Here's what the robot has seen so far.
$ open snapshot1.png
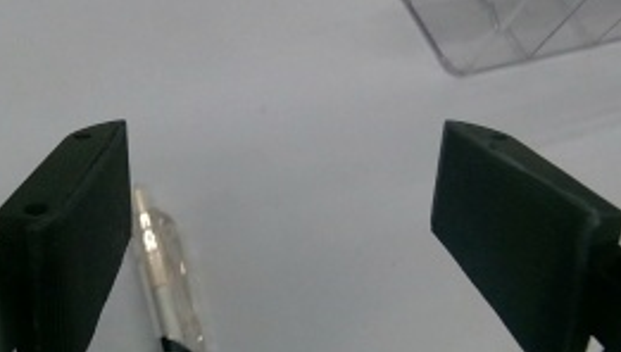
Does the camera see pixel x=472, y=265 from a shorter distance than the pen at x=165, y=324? yes
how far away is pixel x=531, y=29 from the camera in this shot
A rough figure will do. 23 centimeters or so.
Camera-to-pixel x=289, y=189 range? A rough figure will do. Estimated at 20 centimeters.
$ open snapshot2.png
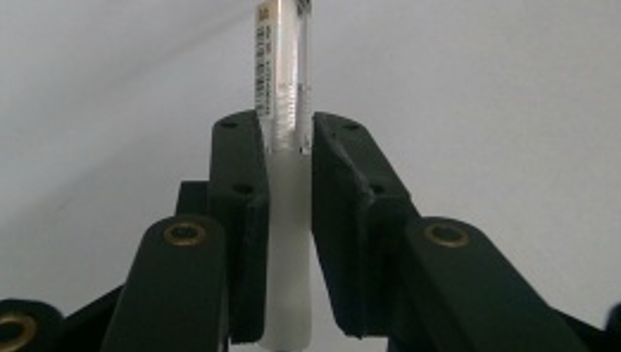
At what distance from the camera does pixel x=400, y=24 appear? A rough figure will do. I'd estimate 22 centimeters.
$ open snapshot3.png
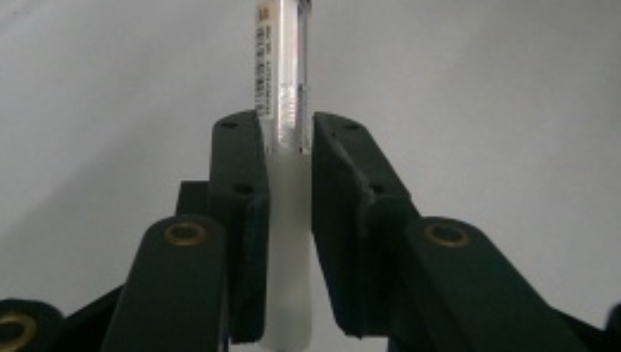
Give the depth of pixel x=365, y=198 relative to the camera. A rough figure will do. About 8 centimeters from the camera.
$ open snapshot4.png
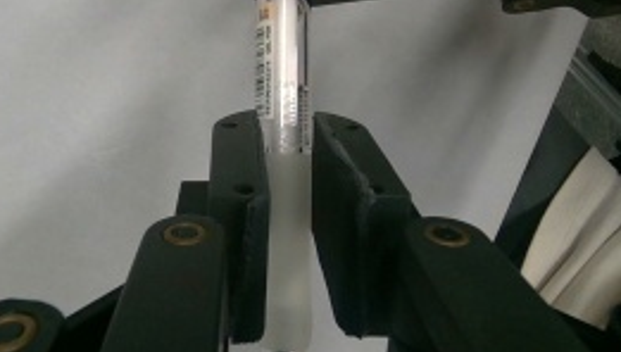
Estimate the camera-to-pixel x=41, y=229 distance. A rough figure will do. 12 centimeters, roughly.
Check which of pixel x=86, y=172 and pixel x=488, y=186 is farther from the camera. Pixel x=488, y=186 is deeper.
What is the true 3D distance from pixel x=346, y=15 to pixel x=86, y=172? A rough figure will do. It comes to 10 centimeters.
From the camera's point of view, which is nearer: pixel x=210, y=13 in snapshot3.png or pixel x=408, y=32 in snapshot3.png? Pixel x=210, y=13 in snapshot3.png, I think.
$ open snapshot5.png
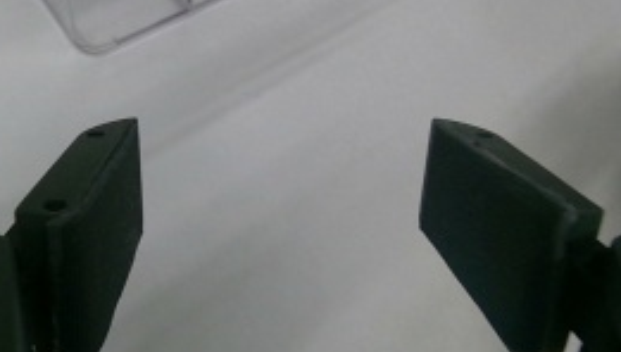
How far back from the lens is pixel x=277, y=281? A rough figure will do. 16 centimeters or so.
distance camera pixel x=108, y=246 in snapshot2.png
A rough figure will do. I'd estimate 16 centimeters.
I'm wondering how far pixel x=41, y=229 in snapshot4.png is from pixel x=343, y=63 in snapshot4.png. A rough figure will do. Around 10 centimeters, point to point.
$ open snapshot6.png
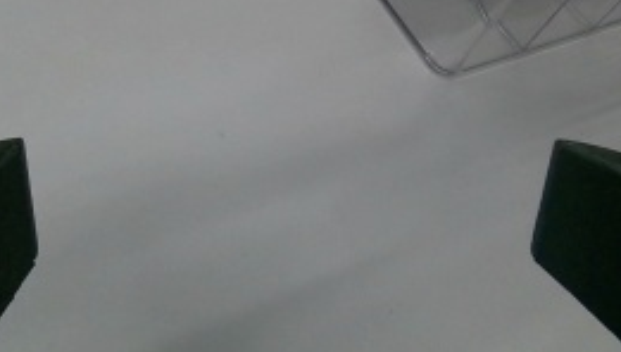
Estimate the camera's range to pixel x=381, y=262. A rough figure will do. Maybe 17 centimeters.
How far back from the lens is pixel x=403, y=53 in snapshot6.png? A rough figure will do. The camera is 21 centimeters from pixel x=403, y=53 in snapshot6.png.
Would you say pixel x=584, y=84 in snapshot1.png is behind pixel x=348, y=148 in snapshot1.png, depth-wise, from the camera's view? yes
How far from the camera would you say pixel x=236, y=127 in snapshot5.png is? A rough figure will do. 18 centimeters, roughly.
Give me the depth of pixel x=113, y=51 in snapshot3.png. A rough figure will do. About 16 centimeters from the camera.
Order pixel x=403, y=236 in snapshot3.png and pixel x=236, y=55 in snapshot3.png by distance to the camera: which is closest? Pixel x=403, y=236 in snapshot3.png, by the look of it.
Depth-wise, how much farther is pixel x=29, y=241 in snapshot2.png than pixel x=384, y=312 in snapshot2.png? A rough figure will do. My estimate is 7 centimeters.
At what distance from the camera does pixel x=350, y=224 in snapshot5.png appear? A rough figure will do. Close to 18 centimeters.
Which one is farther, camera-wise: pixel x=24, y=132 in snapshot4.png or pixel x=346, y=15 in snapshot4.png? The farther one is pixel x=346, y=15 in snapshot4.png.
